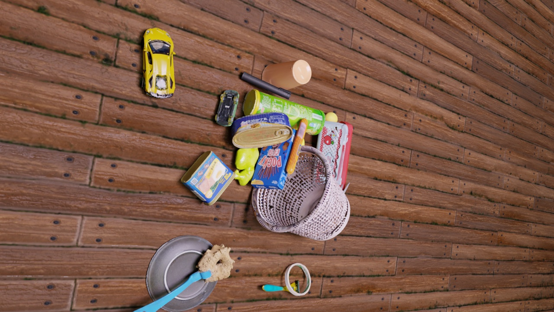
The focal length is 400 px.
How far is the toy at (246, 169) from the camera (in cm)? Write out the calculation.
Edge pixels: (248, 148), (244, 185)
Physical span ≈ 9.4 cm
Apparent span = √((248 − 244)² + (185 − 148)²) = 37 px
Distance from the camera = focal length × physical span ÷ apparent span = 400 × 9.4 ÷ 37 = 101.6 cm
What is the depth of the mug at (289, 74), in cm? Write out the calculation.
Edge pixels: (261, 79), (312, 71)
Physical span ≈ 12.9 cm
Apparent span = √((312 − 261)² + (79 − 71)²) = 52 px
Distance from the camera = focal length × physical span ÷ apparent span = 400 × 12.9 ÷ 52 = 99.2 cm
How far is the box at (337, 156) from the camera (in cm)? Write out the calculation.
Edge pixels: (350, 124), (342, 189)
Physical span ≈ 18.5 cm
Apparent span = √((350 − 342)² + (189 − 124)²) = 65 px
Distance from the camera = focal length × physical span ÷ apparent span = 400 × 18.5 ÷ 65 = 113.8 cm
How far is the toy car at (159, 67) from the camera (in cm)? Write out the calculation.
Edge pixels: (158, 28), (157, 98)
Physical span ≈ 15.2 cm
Apparent span = √((158 − 157)² + (98 − 28)²) = 70 px
Distance from the camera = focal length × physical span ÷ apparent span = 400 × 15.2 ÷ 70 = 86.9 cm
